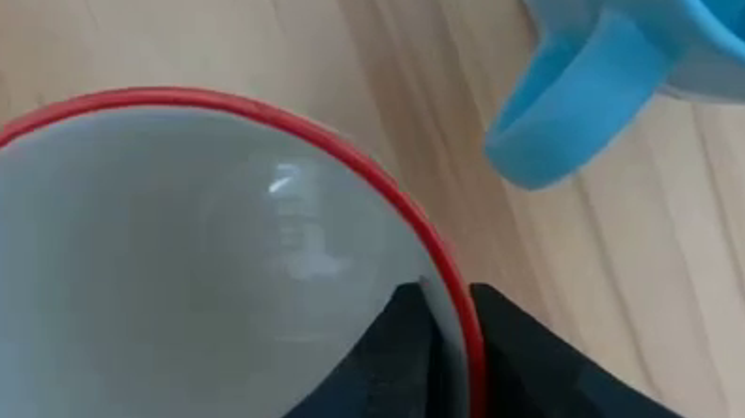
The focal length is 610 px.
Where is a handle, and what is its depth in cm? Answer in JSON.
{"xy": [589, 83], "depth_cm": 10.1}
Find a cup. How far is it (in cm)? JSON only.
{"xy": [145, 264], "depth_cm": 12.4}
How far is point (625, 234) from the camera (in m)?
0.19
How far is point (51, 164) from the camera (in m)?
0.10
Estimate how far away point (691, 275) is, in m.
0.19
